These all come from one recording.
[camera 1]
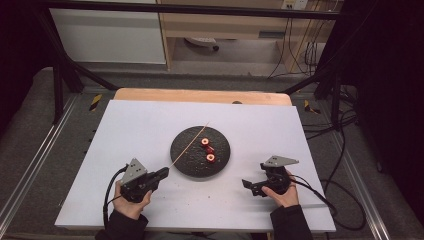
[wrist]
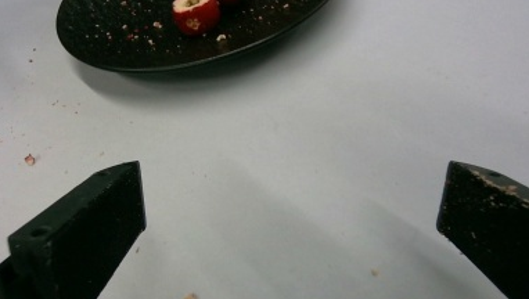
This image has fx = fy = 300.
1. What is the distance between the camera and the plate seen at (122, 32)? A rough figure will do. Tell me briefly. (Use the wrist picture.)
20 centimeters.
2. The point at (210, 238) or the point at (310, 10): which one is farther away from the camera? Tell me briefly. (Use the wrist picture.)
The point at (310, 10) is more distant.
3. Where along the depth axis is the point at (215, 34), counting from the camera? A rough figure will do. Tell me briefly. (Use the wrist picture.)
18 centimeters from the camera.
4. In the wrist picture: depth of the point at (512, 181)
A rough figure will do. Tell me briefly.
Its depth is about 7 centimeters.
